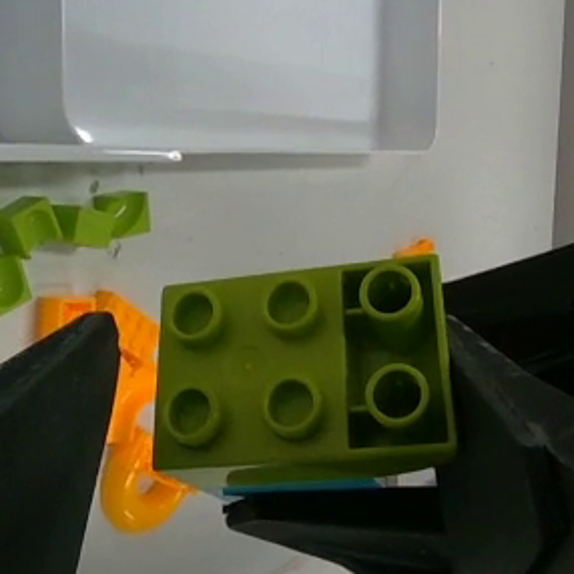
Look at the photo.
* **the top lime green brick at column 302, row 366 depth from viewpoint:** 12.3 centimeters.
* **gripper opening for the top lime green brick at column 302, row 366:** 3.4 centimeters.
